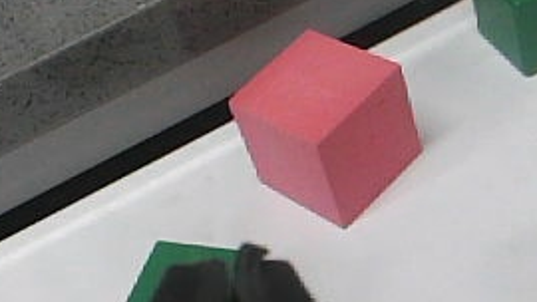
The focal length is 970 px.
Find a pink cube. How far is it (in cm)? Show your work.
Pixel: (325, 116)
Edge pixels: (271, 64), (389, 182)
Apparent span = sqrt((389 - 271)^2 + (182 - 64)^2) = 167 px
Actual span ≈ 8.1 cm
Depth = focal length * actual span / apparent span = 970 * 8.1 / 167 = 47.0 cm
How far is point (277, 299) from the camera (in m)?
0.107
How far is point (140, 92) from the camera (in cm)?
51.8
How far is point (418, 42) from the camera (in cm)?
55.0
